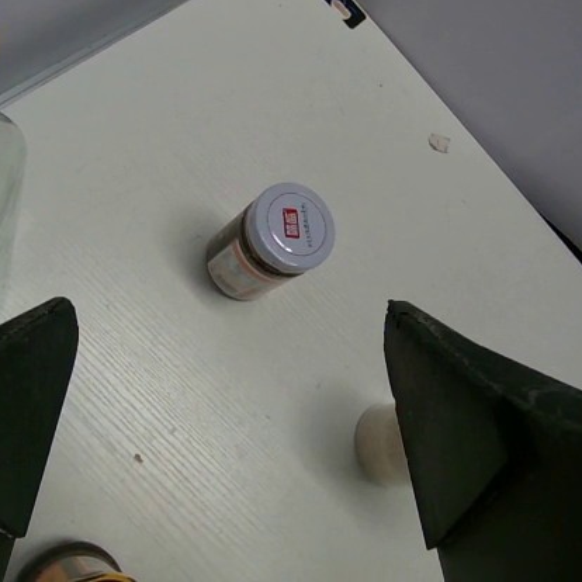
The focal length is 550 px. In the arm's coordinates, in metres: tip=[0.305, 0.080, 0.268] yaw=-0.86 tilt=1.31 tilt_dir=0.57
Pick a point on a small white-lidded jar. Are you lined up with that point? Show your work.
Small white-lidded jar: at (279, 238)
Spot straight below the gripper: (65, 406)
Error right in the picture ≈ 0.105 m
Error up in the picture ≈ 0.101 m
Picture right, in the arm's axes = (cos(yaw), sin(yaw)) = (cos(-0.86), sin(-0.86)) = (0.652, -0.758)
Picture up, in the arm's axes = (-sin(yaw), cos(yaw)) = (0.758, 0.652)
Move = error right × picture right + error up × picture up = 0.105 × (0.652, -0.758) + 0.101 × (0.758, 0.652) = (0.145, -0.014) m
Goal = tip + move = (0.305, 0.080) + (0.145, -0.014) = (0.450, 0.066) m
Distance to move = √(0.145² + (-0.014)²) = 0.146 m
Lined up (within 0.02 m)? 0.146 ≥ 0.02, so no
